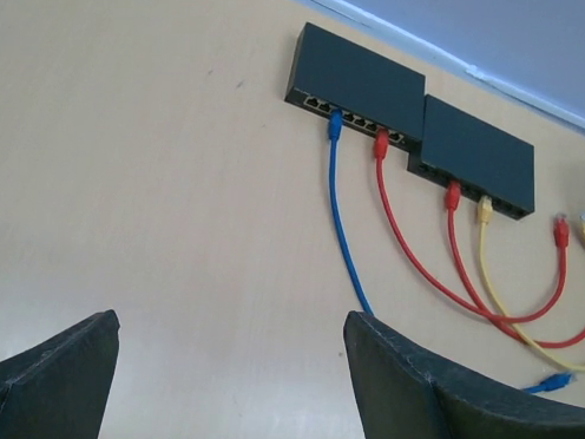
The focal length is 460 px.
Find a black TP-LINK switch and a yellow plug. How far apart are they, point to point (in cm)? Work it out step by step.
Black TP-LINK switch: at (336, 74), depth ≈ 49.2 cm
Yellow plug: at (486, 204), depth ≈ 50.9 cm
Offset across the image ≈ 21.8 cm
Depth offset = 50.9 − 49.2 = 1.7 cm
Distance = √(offset across the image² + depth offset²) = √(21.8² + 1.7²) = 21.9 cm
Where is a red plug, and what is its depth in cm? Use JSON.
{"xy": [454, 189], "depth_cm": 50.2}
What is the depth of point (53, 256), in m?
0.362
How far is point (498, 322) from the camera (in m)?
0.475
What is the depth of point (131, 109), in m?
0.428
